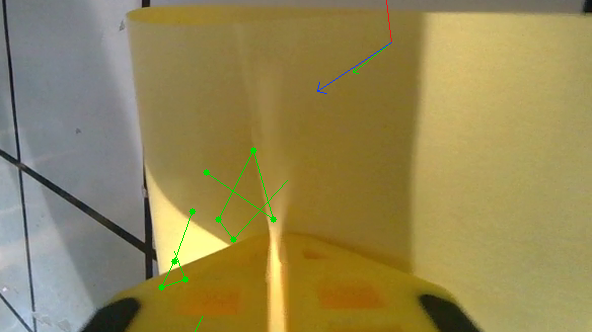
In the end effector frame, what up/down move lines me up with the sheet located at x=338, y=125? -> Roughly 3.5 centimetres up.
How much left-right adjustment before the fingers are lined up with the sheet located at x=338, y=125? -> 1.2 centimetres to the right.
